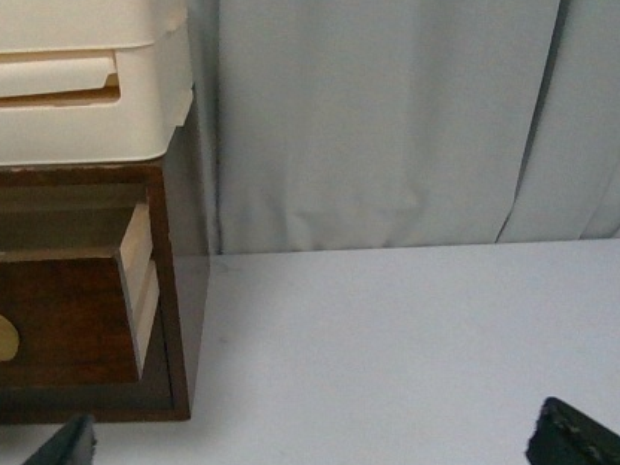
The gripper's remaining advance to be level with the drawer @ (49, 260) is 0.185 m.
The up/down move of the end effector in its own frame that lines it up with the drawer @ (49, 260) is 0.067 m down.
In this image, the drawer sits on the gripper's left.
